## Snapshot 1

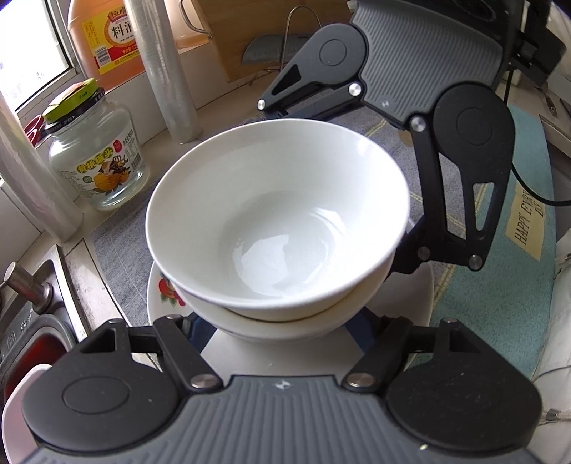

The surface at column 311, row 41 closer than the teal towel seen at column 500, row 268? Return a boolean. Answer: True
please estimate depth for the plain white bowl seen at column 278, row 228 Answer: 143 mm.
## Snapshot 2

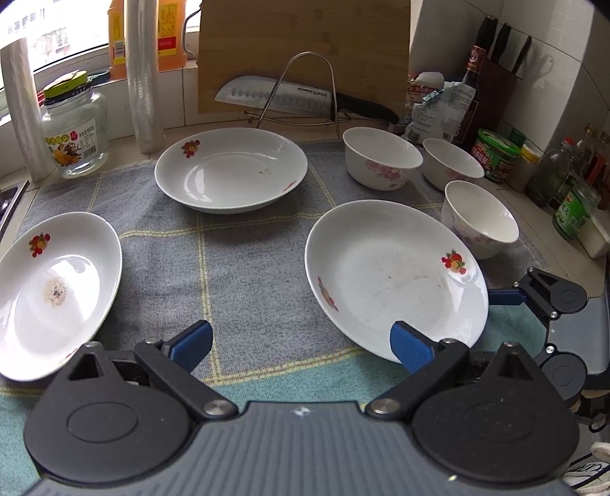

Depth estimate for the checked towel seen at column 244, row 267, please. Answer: 259 mm.
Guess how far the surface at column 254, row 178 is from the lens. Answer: 340 mm.
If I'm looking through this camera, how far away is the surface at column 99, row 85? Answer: 315 mm.
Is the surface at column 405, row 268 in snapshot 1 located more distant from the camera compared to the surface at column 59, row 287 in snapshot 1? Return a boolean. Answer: False
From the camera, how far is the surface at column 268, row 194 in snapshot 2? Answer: 322 mm.
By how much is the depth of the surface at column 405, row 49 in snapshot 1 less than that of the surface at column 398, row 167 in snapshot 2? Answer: 219 mm.
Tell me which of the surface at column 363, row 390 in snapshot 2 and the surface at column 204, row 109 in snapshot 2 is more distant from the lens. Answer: The surface at column 204, row 109 in snapshot 2.
